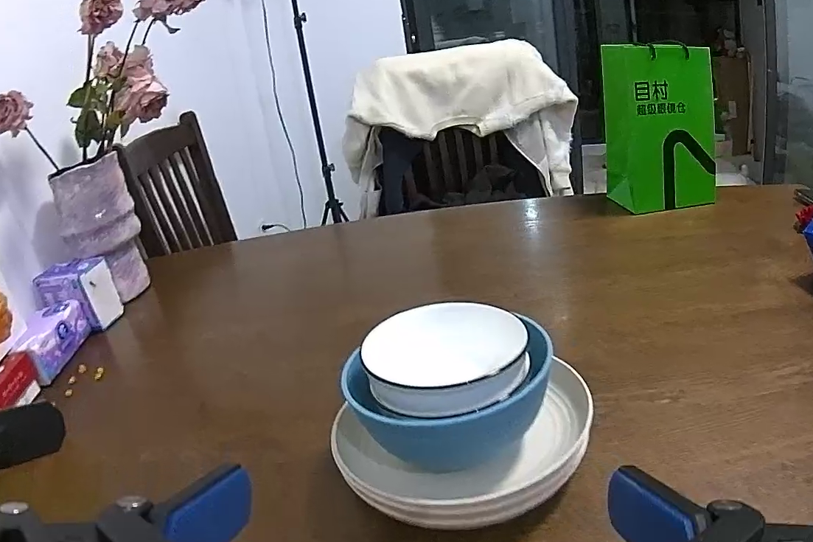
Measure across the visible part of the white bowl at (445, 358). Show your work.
True size ≈ 11.4 cm
Opposite edges: (361, 355), (528, 336)
Apparent size = √((528 - 361)² + (355 - 336)²) = 168 px
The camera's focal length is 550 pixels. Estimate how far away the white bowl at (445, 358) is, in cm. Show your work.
Distance from the camera = focal length × true size / apparent size = 550 × 11.4 / 168 = 37.3 cm
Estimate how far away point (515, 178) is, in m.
1.61
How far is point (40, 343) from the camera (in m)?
0.60
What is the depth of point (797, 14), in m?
1.83
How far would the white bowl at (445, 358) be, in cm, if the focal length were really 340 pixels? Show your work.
Distance from the camera = focal length × true size / apparent size = 340 × 11.4 / 168 = 23.1 cm
